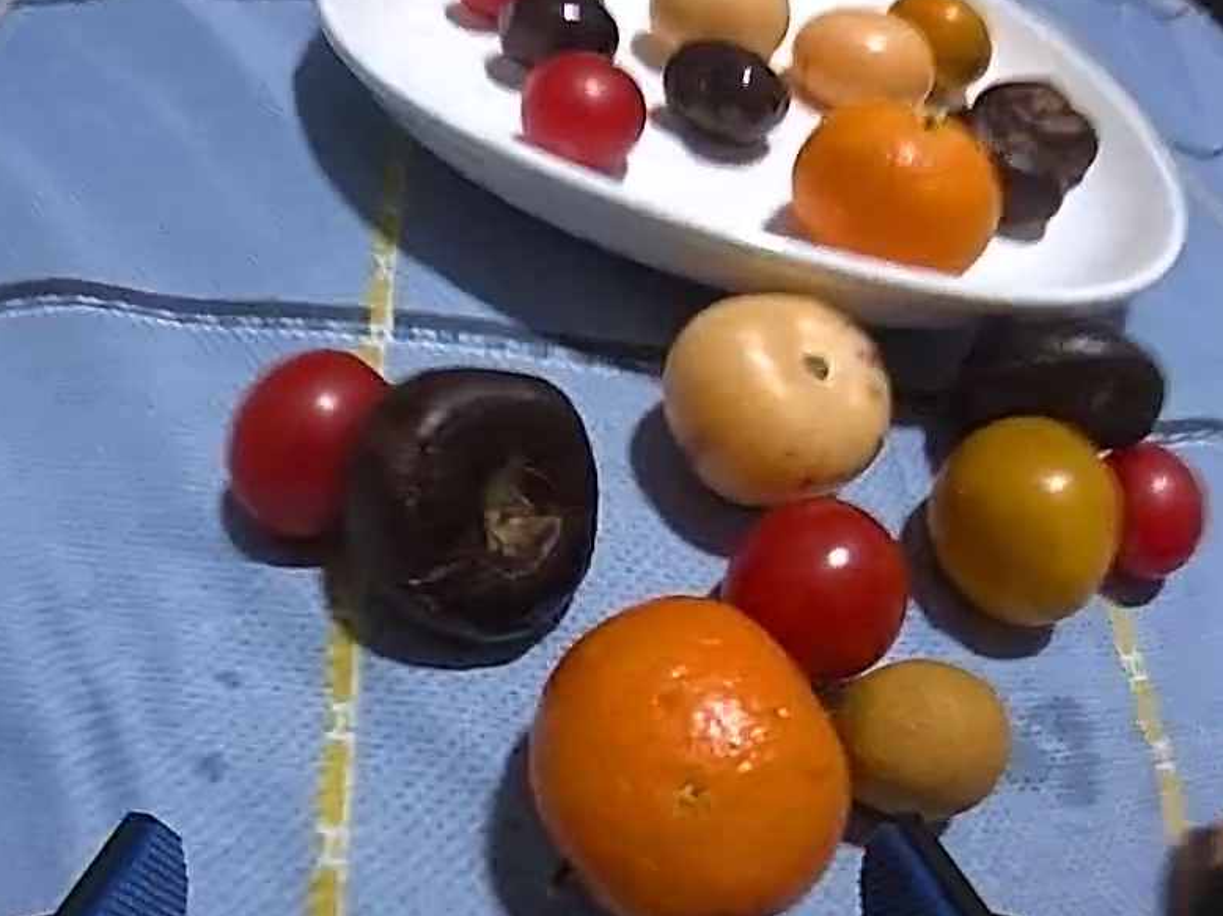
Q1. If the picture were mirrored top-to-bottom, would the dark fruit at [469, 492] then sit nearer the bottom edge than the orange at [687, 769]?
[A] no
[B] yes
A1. B

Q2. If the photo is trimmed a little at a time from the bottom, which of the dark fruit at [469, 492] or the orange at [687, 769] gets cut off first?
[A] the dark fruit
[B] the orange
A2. B

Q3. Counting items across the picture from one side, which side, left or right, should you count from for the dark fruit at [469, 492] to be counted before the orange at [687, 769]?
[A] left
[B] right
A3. A

